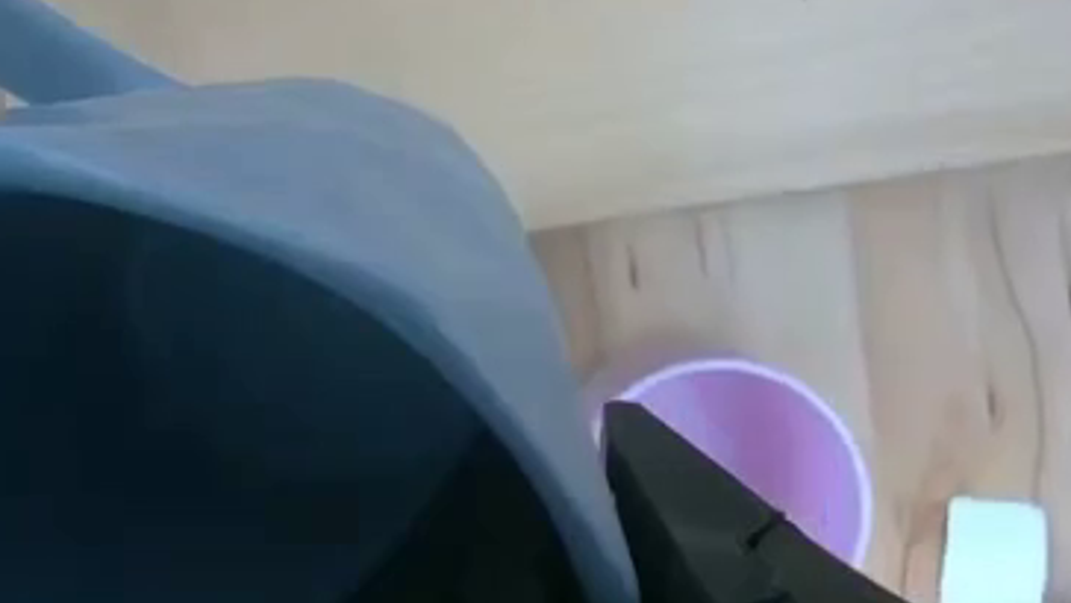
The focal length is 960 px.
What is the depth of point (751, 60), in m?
0.214
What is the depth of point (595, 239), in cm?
36.5
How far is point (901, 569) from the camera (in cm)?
36.1
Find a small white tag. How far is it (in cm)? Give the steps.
Position in the image: (998, 527)
Edges: (946, 553), (1045, 561)
Apparent size = sqrt((1045 - 946)**2 + (561 - 553)**2) = 99 px
Physical size ~ 3.7 cm
Distance = focal length * physical size / apparent size = 960 * 3.7 / 99 = 35.9 cm
